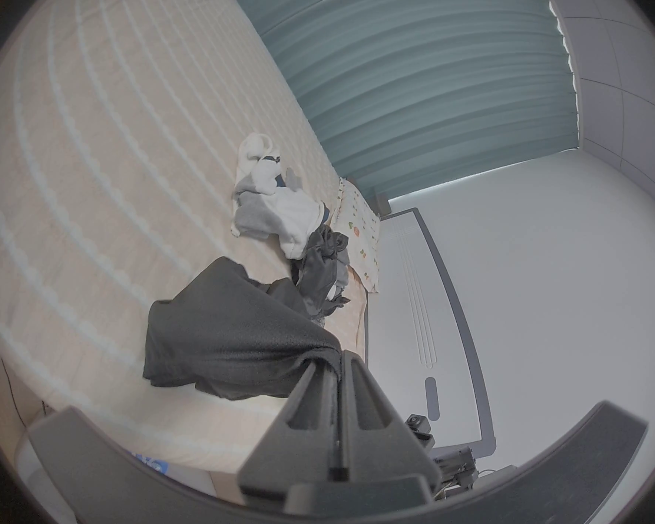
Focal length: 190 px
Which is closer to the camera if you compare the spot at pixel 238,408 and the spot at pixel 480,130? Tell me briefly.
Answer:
The spot at pixel 238,408, I think.
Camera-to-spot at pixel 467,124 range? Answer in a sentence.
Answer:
That's 108.9 centimetres.
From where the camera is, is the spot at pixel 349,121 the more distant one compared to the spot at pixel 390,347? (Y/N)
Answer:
Y
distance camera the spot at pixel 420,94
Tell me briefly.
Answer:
Looks like 102.5 centimetres.
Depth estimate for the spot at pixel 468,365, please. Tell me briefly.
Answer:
Close to 53.8 centimetres.
